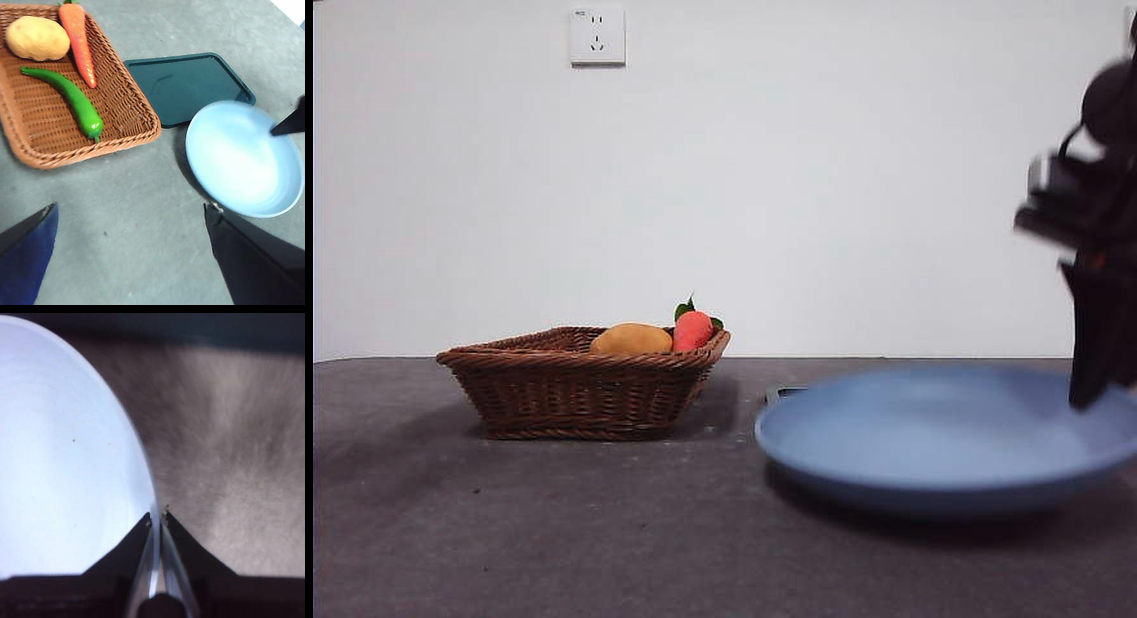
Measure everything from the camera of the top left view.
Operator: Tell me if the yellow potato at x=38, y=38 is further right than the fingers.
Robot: Nope.
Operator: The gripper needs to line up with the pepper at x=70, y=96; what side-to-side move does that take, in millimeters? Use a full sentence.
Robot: For the fingers to line up with the pepper at x=70, y=96, the hand should shift 89 mm to the left.
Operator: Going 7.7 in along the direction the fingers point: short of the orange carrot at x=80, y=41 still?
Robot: Yep.
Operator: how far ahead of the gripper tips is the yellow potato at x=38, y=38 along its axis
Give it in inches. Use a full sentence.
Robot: Only counting the approach direction, the yellow potato at x=38, y=38 is forward of the fingertip plane by 13.2 in.
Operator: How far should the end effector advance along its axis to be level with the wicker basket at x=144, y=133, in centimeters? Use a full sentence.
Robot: Depth-wise, along the approach, the wicker basket at x=144, y=133 lies in front of the fingers by 24.8 cm.
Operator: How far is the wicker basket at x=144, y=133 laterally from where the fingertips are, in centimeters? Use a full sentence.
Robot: With respect to the gripper tips, the lateral displacement of the wicker basket at x=144, y=133 is 1.5 cm to the right.
